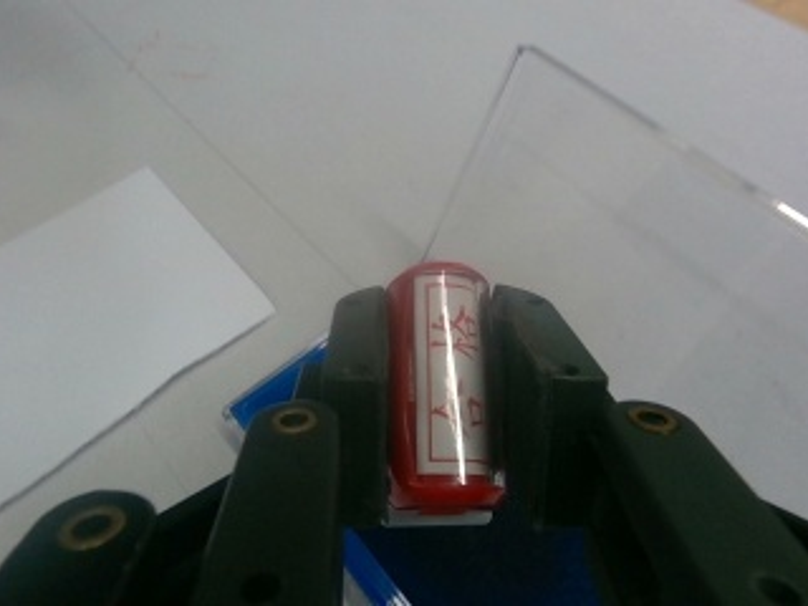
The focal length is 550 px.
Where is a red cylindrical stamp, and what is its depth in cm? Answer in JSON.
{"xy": [445, 486], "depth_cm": 7.9}
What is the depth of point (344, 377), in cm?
7.3
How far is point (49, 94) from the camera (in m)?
0.274
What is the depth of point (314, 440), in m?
0.064
